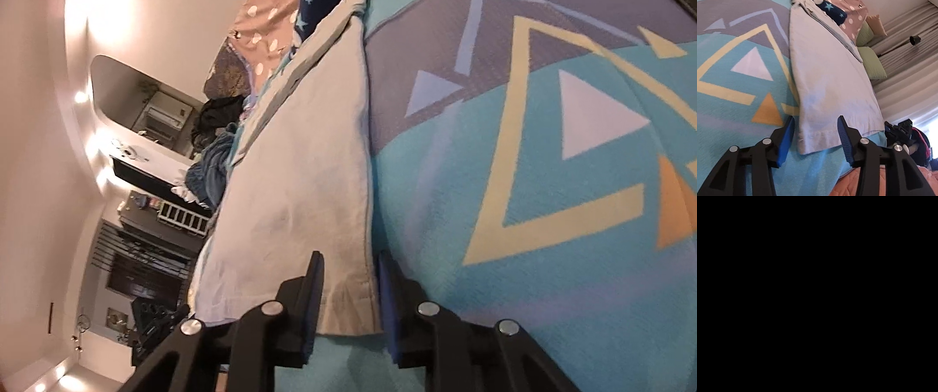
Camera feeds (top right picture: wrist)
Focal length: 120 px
Q: The dark blue star-patterned cloth at (833, 10) is less than 90 centimetres from camera, true?
A: yep
Q: Is distance camera to the point at (883, 65) smaller than 300 centimetres?
A: yep
Q: For this image, is the camera closer to the point at (791, 181) or not, when compared with the point at (759, 40)?
A: yep
